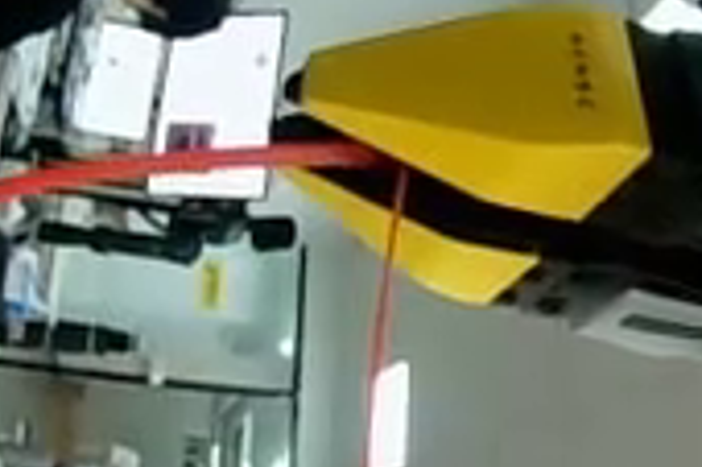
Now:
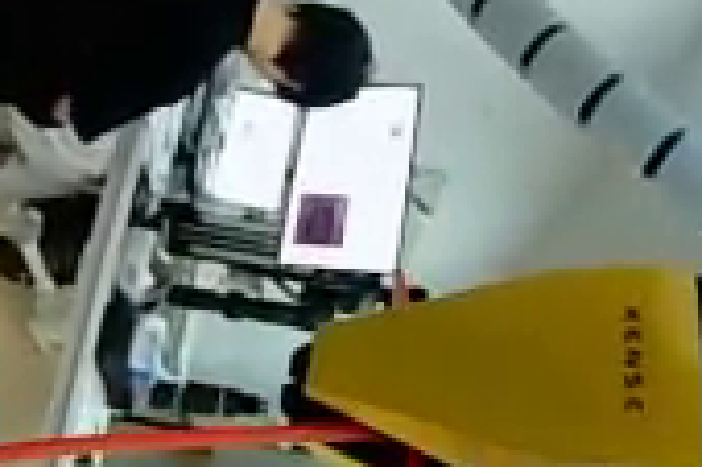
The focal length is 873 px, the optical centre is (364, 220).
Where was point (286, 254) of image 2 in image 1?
[153, 184]
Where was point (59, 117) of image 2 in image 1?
out of view
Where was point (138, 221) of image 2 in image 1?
[8, 153]
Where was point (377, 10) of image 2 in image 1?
out of view
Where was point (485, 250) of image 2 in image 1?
hidden
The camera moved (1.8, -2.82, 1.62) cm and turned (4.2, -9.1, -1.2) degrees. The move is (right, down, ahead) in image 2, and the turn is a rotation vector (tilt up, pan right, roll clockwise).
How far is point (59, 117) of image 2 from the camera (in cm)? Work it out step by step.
In image 1: out of view, so can't triangulate
Estimated depth ≈ 163.5 cm
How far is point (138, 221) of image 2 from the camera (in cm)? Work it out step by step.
In image 1: (8, 153)
Lens distortion: too large to triangulate
Estimated depth ≈ 207.9 cm
